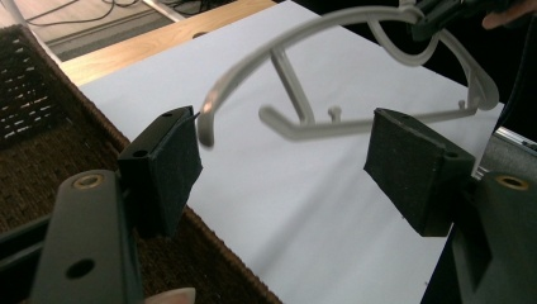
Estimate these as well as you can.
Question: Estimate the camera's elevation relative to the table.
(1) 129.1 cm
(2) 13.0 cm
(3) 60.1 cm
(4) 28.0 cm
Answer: (4) 28.0 cm

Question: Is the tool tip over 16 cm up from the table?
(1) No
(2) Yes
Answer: (2) Yes

